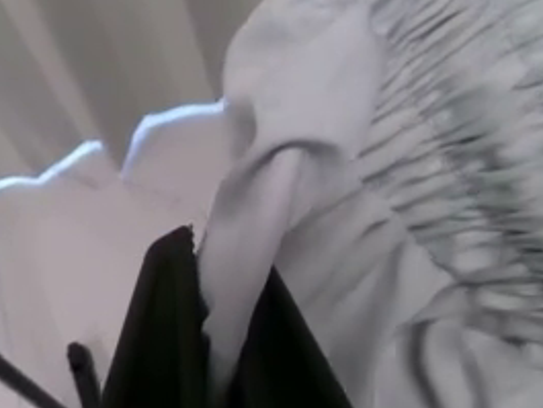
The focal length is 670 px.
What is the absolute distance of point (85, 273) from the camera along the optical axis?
4.081ft

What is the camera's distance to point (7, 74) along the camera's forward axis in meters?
1.188

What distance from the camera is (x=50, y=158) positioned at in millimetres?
1388

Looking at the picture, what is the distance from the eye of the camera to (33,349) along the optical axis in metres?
1.161

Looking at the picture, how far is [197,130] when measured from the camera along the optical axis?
1.420m

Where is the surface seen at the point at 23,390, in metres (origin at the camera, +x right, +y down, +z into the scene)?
(-0.303, 0.229, 0.762)

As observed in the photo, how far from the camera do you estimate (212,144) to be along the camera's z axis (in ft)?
4.547

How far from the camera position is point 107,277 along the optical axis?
4.045 ft

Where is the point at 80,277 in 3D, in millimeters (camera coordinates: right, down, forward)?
(-368, 141, 1239)

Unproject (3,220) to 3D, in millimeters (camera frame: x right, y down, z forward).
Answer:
(-568, 31, 1340)

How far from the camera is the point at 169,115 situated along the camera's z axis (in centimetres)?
143.3

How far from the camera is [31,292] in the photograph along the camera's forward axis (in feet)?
4.044
